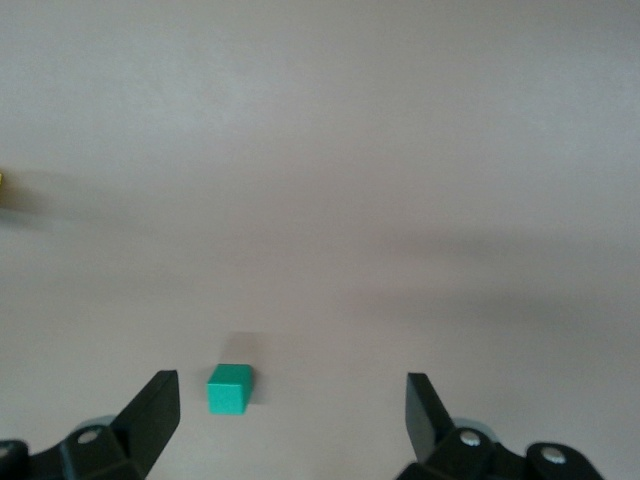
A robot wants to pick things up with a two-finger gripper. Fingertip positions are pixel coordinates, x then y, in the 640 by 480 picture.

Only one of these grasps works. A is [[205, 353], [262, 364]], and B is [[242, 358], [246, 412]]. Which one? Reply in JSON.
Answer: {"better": "B", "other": "misses"}

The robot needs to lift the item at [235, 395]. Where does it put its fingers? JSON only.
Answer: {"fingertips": [[203, 378], [260, 385]]}

